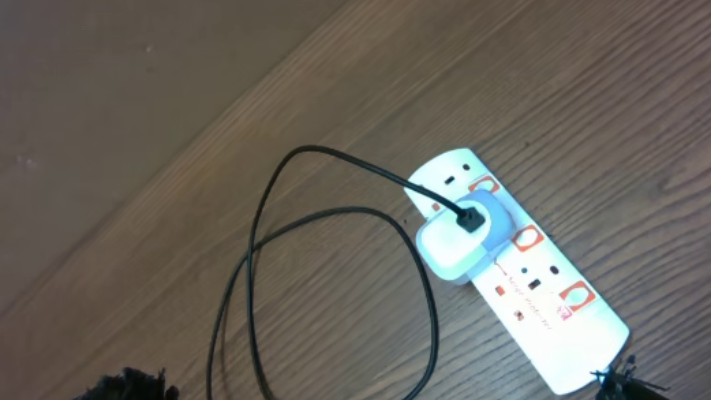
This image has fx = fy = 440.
Q1. how much further forward from the jaw tips to the white adapter at (569, 332)
Answer in inches.
A1. Around 6.8 inches.

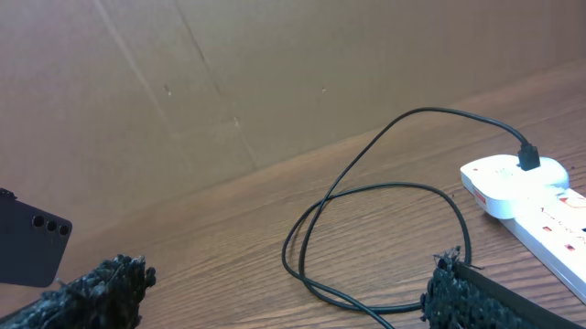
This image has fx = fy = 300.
Q2. how much further forward from the jaw tips to the white adapter at (527, 197)
Answer in inches.
A2. Around 5.9 inches.

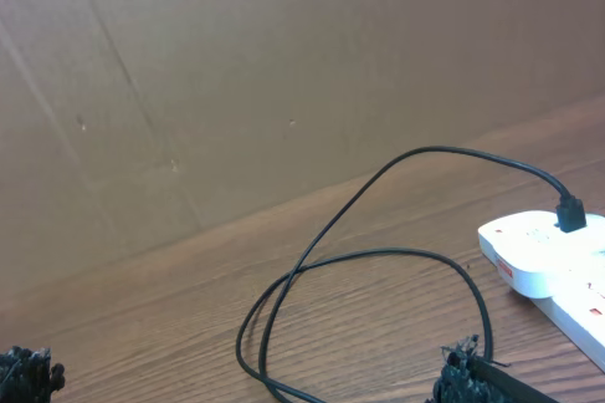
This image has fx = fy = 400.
Q3. how much further forward from the jaw tips to the white adapter at (569, 269)
Answer in inches.
A3. Around 5.9 inches.

